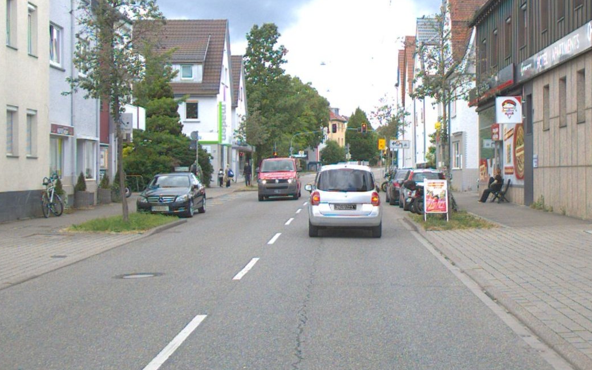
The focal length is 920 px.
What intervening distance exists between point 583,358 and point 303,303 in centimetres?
400

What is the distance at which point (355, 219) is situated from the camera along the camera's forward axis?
64.9 feet

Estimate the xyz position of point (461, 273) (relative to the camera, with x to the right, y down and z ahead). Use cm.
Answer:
(253, 129, 1401)

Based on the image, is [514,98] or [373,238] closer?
[373,238]

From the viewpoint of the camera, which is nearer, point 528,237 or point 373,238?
point 528,237

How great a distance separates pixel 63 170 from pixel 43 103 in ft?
12.7

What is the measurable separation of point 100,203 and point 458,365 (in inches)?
1186

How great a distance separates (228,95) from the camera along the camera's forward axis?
77756mm

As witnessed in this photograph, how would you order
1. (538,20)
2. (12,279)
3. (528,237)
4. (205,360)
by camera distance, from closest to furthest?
(205,360) < (12,279) < (528,237) < (538,20)

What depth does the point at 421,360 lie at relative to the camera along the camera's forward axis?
753 centimetres

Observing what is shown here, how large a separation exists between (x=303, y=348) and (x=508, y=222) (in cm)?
1754

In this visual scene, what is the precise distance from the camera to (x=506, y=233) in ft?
67.3

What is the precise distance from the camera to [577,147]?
81.6 ft

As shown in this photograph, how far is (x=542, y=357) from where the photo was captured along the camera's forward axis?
25.5 ft

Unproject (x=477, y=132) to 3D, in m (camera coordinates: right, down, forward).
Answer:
(9.67, -2.65, 48.53)

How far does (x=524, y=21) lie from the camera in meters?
32.5

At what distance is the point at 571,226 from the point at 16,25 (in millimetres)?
16245

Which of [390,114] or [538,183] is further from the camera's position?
[390,114]

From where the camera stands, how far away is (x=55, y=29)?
31410 mm

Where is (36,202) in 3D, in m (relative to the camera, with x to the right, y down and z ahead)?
(-7.74, 0.49, 28.20)

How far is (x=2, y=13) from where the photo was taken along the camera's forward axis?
25395 millimetres

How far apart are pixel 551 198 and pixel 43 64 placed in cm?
1614

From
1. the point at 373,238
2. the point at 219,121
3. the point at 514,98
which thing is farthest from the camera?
the point at 219,121
